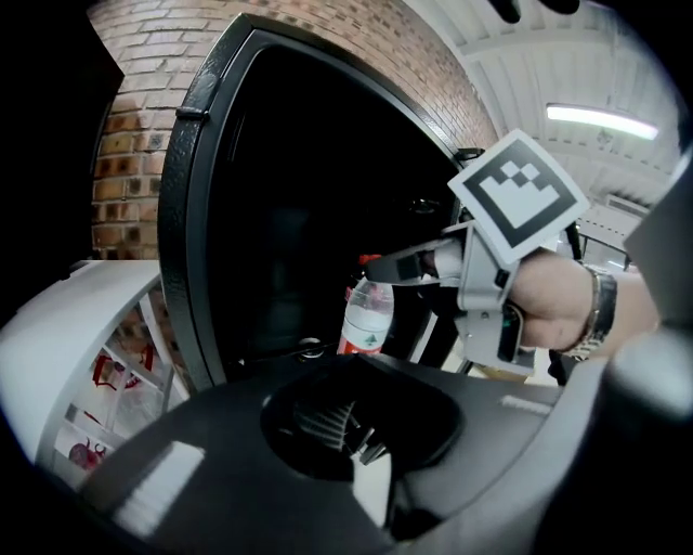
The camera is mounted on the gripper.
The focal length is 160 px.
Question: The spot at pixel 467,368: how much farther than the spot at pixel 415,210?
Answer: ~0.233 m.

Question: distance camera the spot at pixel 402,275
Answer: ~0.134 m.

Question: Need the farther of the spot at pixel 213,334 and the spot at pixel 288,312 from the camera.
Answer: The spot at pixel 288,312.

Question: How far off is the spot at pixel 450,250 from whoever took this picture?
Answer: ~0.103 m.

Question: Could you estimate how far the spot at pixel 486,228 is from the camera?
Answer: ~0.073 m.

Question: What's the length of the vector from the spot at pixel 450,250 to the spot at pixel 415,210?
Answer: ~0.189 m.

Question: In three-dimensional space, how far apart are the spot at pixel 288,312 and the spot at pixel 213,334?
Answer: ~0.382 m.

